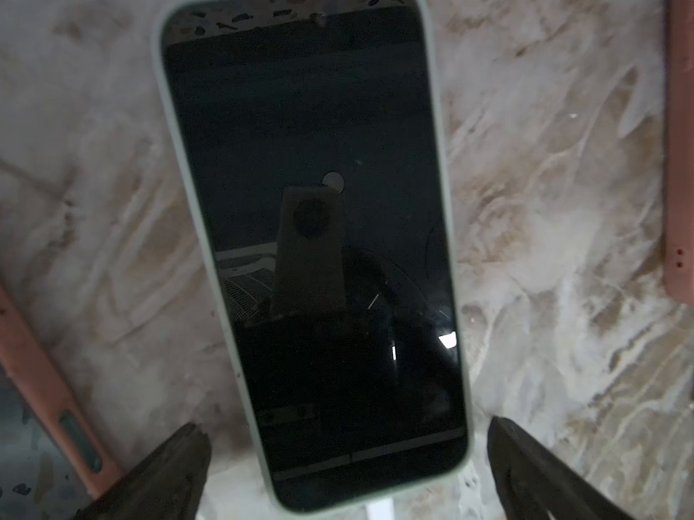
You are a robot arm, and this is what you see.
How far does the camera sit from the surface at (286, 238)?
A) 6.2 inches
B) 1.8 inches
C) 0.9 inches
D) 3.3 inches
D
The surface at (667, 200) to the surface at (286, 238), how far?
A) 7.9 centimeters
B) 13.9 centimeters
B
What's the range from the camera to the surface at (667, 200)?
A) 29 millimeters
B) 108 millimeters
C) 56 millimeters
B
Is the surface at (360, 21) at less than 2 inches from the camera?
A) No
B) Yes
A
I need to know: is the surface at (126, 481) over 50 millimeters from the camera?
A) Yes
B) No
A
